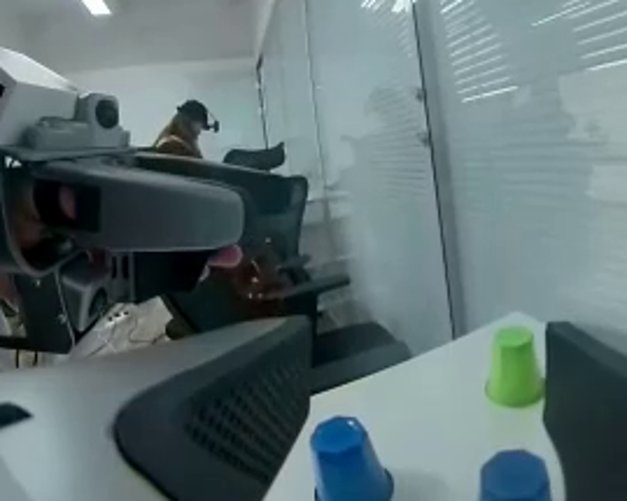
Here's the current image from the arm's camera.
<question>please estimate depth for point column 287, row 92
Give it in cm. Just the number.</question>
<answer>239.7</answer>
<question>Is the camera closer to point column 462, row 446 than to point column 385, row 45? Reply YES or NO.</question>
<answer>YES.</answer>
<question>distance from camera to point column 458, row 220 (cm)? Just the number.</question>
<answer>74.4</answer>
